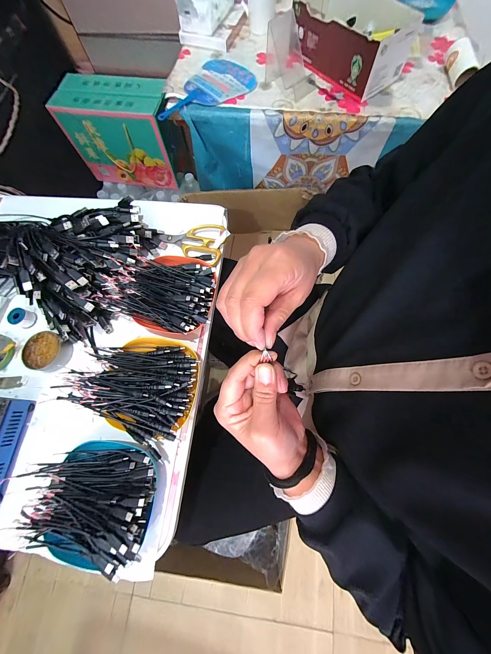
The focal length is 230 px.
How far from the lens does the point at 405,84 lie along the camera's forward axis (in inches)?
20.97

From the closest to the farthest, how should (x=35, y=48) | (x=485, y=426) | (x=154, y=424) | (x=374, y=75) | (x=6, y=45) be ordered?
(x=485, y=426), (x=154, y=424), (x=374, y=75), (x=6, y=45), (x=35, y=48)

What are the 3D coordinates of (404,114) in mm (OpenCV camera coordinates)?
(345, -462, 508)

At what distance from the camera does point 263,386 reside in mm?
203

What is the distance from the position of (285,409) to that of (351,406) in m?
0.07

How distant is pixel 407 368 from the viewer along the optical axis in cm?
19.6

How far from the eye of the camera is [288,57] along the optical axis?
1.845 ft

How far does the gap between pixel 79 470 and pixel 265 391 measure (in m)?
0.30

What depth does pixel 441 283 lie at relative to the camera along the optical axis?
0.593ft

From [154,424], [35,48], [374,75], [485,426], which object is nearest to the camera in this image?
[485,426]

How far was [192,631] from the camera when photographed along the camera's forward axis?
67.7cm

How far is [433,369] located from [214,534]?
447 mm

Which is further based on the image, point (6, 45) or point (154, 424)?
point (6, 45)

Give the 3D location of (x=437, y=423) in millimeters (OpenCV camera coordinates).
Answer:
(140, 71, 171)

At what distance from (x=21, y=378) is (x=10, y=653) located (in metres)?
0.95

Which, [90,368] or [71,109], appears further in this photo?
[71,109]

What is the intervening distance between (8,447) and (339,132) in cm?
86.2

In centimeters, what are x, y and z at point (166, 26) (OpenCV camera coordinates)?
(-20.4, -77.4, 60.1)

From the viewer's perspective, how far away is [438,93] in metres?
0.52

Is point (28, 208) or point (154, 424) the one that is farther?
point (28, 208)

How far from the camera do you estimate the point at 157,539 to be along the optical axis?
316 millimetres

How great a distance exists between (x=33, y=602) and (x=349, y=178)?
139.7cm

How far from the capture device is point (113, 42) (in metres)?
0.62
